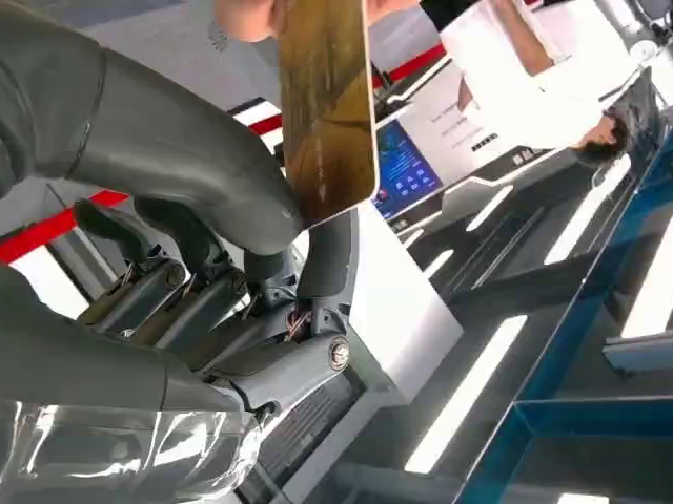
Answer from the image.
range the point at <570, 444> to the point at <475, 191> (feet) = 23.1
farther from viewpoint the point at <570, 444> vs the point at <451, 206> = point at <451, 206>
farther target (the point at <567, 457>, the point at <475, 191>) = point at <475, 191>
measured depth of the point at <607, 438> (feet) = 6.9
camera range to the point at <518, 484> (feet) = 7.1
sensor-to-point at <127, 45> distance (feet) = 6.7
